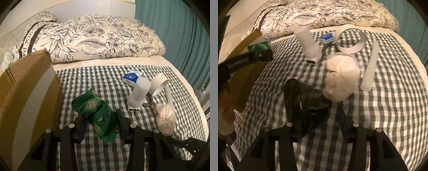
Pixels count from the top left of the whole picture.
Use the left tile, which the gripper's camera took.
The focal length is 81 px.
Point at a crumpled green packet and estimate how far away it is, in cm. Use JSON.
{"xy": [97, 113], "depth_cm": 8.7}
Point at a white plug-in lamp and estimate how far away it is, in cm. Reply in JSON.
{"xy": [139, 94], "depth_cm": 15.8}
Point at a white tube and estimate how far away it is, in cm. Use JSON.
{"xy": [168, 94], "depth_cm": 22.5}
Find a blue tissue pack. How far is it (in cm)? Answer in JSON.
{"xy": [131, 77], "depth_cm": 26.1}
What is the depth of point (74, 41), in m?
0.311
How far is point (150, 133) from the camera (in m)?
0.064
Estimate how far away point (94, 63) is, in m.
0.365
